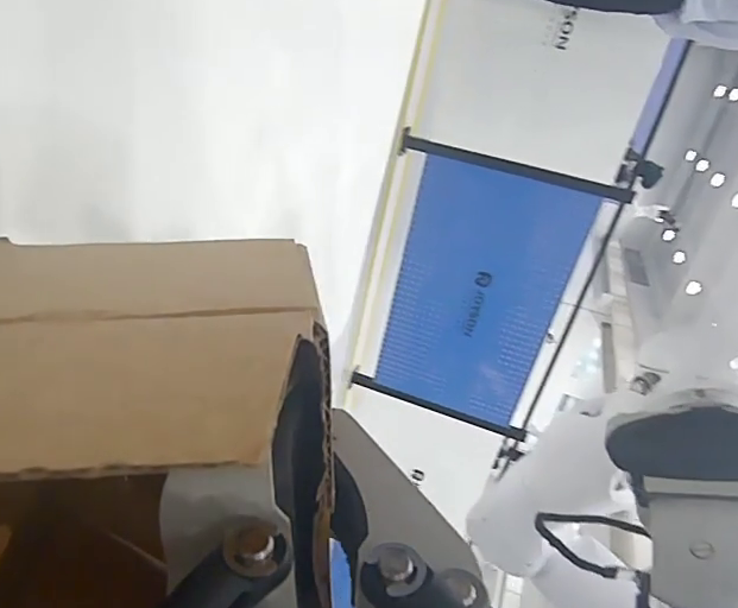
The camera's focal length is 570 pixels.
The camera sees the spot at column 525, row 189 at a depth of 2.94 m.
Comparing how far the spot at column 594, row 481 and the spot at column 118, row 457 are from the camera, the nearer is the spot at column 118, row 457.
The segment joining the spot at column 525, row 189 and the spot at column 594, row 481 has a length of 2.71 m.
